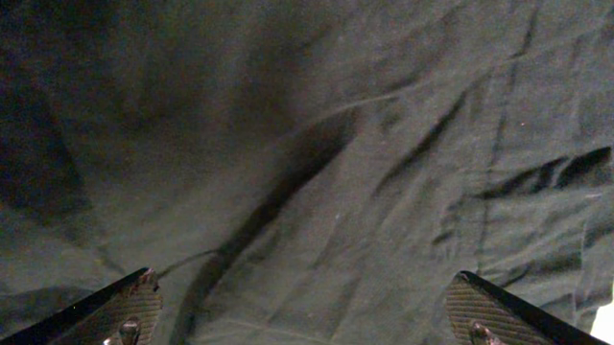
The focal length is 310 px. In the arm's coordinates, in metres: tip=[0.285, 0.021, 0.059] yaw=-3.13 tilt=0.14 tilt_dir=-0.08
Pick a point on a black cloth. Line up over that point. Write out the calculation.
Black cloth: pixel (355, 143)
Going straight down, the gripper lands at: (323, 185)
Offset right in the picture: about 0.014 m
Offset up in the picture: about 0.024 m
Picture right, in the arm's axes = (cos(yaw), sin(yaw)) = (cos(-3.13), sin(-3.13)) = (-1.000, -0.012)
Picture up, in the arm's axes = (-sin(yaw), cos(yaw)) = (0.012, -1.000)
Move = offset right * picture right + offset up * picture up = 0.014 * (-1.000, -0.012) + 0.024 * (0.012, -1.000) = (-0.014, -0.024) m
Target = tip + move = (0.285, 0.021) + (-0.014, -0.024) = (0.271, -0.003) m
Distance to move = sqrt((-0.014)^2 + (-0.024)^2) = 0.028 m
Lined up to begin with (within 0.02 m)? 0.028 >= 0.02, so no
